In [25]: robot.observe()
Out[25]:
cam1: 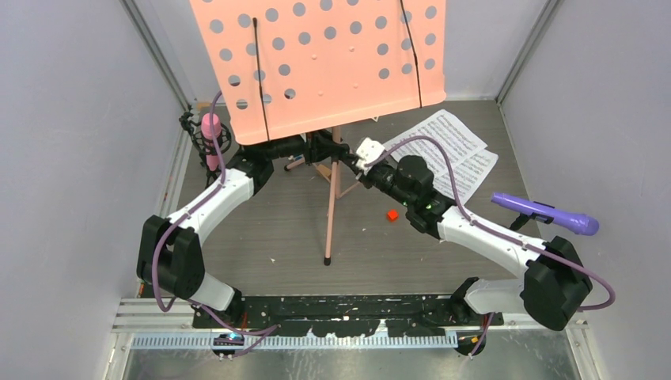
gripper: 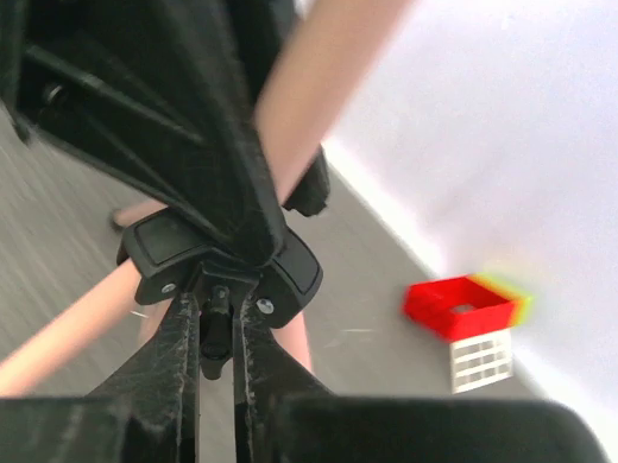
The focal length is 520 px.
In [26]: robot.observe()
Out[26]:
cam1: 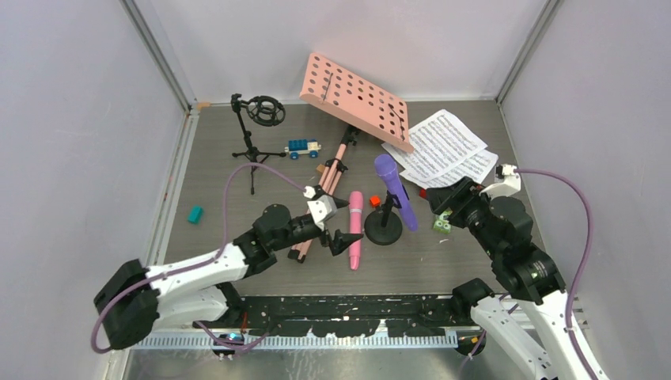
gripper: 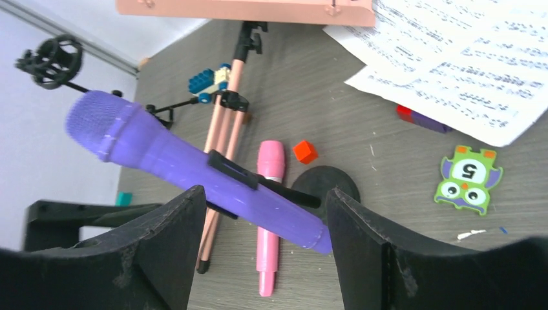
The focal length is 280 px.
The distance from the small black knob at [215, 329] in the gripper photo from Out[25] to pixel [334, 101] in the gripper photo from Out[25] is 5.8 centimeters.
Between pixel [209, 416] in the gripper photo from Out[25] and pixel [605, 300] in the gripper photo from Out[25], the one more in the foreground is pixel [209, 416] in the gripper photo from Out[25].
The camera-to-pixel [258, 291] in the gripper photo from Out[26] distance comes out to 43.6 centimeters.
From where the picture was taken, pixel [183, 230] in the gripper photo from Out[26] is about 11.2 centimeters away.
